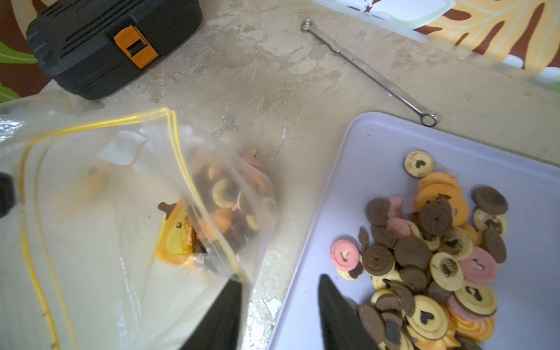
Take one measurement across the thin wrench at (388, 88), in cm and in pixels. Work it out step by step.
True size: about 24.4 cm
Endpoints: (301, 23), (436, 124)
Size in pixels = sqrt((436 - 301)^2 + (124 - 23)^2) = 169 px
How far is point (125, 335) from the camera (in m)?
0.230
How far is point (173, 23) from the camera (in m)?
0.310
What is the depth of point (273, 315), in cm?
21.7
